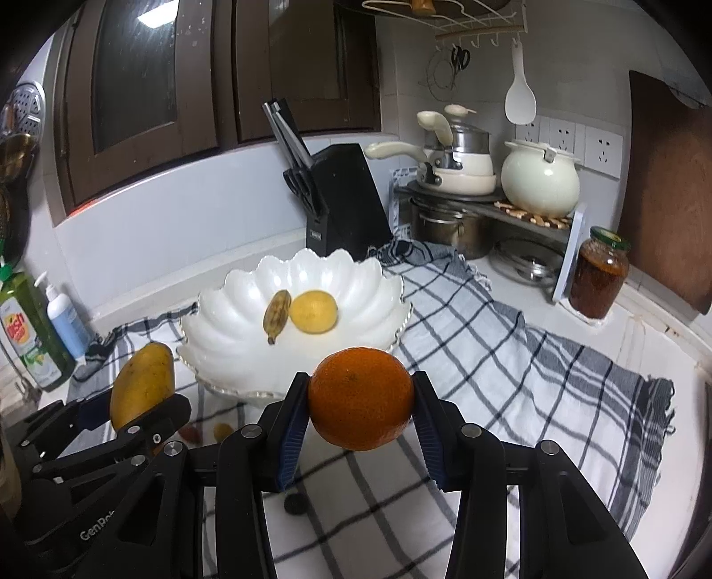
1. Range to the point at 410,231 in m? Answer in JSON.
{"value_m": 0.596}
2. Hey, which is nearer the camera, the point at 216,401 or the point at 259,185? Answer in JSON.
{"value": "point at 216,401"}
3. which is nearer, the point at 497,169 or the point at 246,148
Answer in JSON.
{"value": "point at 246,148"}
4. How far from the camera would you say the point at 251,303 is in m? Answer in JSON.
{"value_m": 0.399}
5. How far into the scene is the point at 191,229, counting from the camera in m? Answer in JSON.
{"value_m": 0.428}
